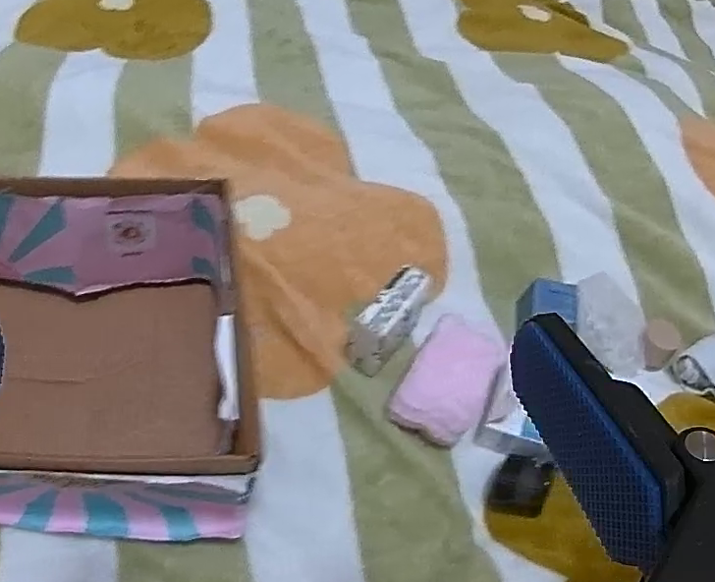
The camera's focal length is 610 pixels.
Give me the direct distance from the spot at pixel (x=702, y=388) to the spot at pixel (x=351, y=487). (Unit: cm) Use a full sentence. The spot at pixel (x=351, y=487) lies at a distance from the spot at pixel (x=702, y=388) of about 27.9 centimetres.
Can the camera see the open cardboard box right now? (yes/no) Yes.
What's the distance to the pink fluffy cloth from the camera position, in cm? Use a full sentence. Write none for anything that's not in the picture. The distance between the lens and the pink fluffy cloth is 36.4 centimetres.
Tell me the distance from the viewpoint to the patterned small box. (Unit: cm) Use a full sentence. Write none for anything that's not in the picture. The distance between the lens and the patterned small box is 37.5 centimetres.
